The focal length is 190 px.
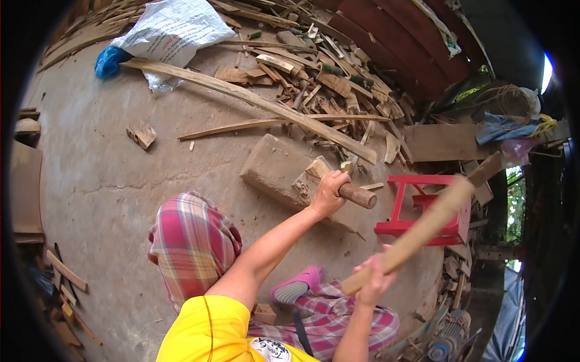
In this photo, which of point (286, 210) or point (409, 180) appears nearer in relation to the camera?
point (286, 210)

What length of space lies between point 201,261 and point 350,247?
2.523ft

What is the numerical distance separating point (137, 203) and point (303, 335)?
669 mm

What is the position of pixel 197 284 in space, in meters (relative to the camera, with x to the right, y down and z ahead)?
(-0.138, 0.142, 0.211)

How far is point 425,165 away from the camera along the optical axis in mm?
1197

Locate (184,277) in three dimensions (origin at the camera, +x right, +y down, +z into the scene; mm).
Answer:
(-148, 125, 196)

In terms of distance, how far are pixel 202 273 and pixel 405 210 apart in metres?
1.34

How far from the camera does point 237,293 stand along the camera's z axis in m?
0.23

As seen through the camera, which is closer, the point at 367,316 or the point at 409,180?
the point at 367,316

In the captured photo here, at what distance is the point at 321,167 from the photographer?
57.9cm

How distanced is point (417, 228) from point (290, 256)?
1.783 ft

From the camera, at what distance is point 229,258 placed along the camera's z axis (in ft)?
0.89

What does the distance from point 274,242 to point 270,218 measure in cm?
34.5

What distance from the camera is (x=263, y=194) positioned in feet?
2.21

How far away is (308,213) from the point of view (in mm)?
415

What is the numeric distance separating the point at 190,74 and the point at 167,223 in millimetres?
653

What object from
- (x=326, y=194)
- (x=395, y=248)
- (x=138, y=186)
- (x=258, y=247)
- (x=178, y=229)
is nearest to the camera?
(x=178, y=229)

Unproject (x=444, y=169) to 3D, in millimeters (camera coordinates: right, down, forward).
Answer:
(1311, -137, 1212)

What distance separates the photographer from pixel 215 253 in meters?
0.23

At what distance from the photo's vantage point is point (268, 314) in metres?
0.48

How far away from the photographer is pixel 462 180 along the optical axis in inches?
8.04

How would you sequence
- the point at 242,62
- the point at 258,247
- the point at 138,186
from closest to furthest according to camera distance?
the point at 258,247 → the point at 138,186 → the point at 242,62

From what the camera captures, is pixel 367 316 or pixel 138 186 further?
pixel 138 186
